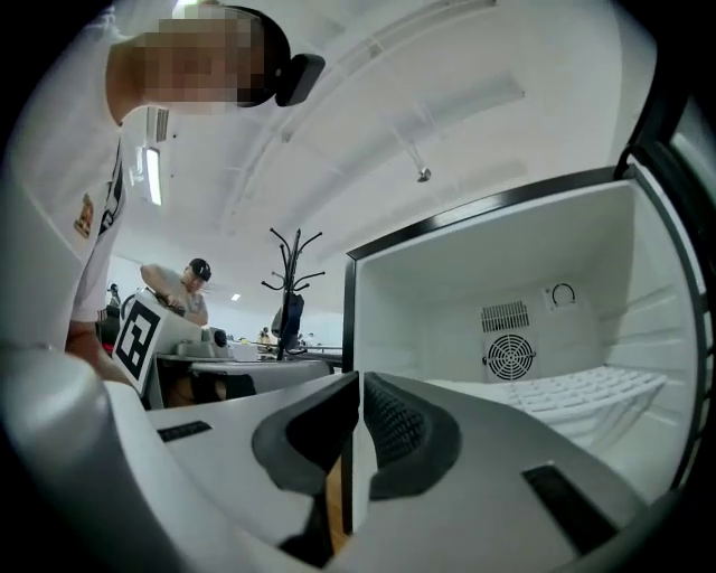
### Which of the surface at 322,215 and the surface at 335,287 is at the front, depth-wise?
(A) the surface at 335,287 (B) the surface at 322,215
(B)

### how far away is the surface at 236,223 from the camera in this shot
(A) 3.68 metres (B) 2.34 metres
(A)

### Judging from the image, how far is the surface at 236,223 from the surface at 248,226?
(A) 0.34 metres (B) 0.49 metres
(A)

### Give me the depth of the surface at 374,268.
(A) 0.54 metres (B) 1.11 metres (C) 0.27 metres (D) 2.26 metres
(C)

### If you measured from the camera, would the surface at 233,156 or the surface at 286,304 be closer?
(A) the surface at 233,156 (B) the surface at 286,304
(B)

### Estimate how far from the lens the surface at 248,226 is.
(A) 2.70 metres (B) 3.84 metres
(B)

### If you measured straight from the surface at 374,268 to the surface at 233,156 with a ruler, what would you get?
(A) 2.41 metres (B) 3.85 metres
(B)

